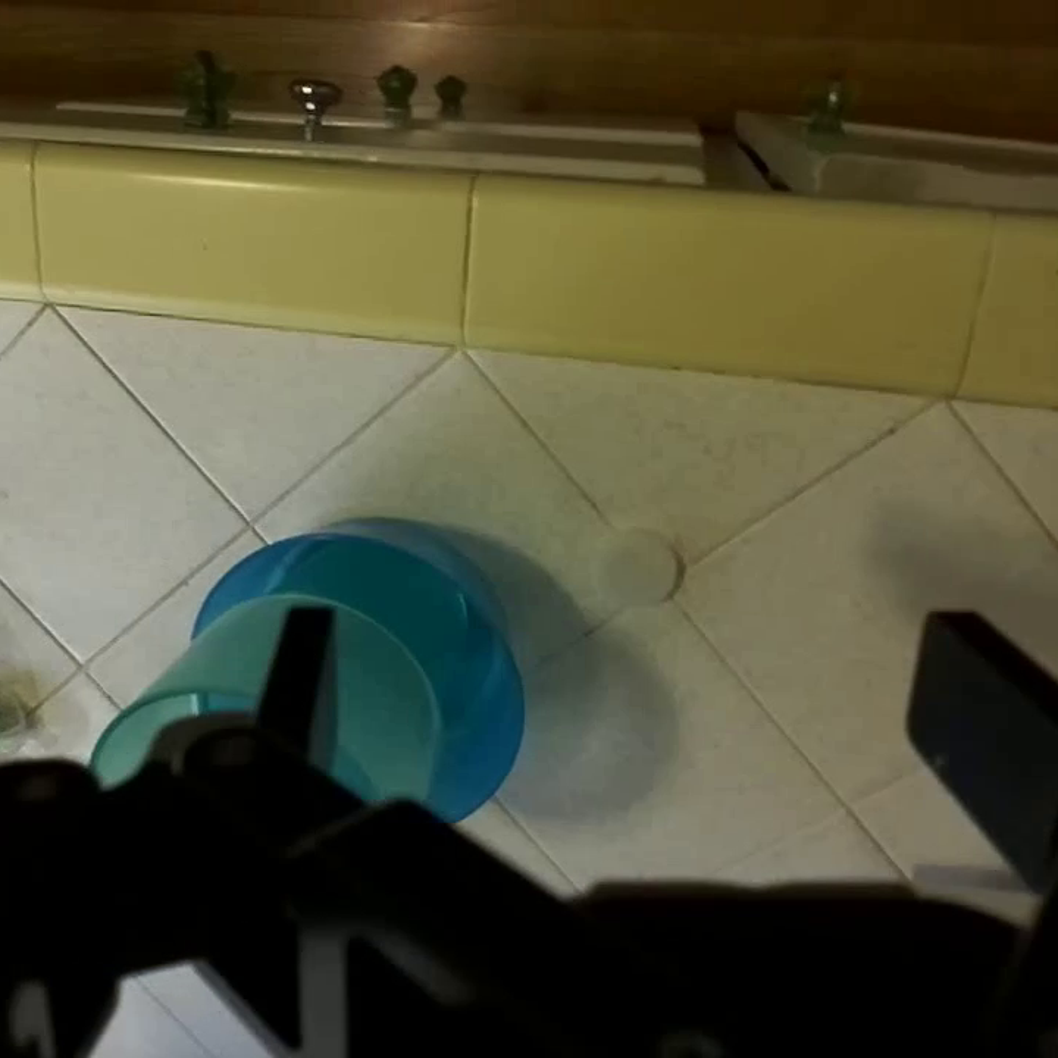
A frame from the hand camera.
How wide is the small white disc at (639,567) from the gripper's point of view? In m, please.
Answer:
0.029 metres.
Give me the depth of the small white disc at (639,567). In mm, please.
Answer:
377 millimetres.
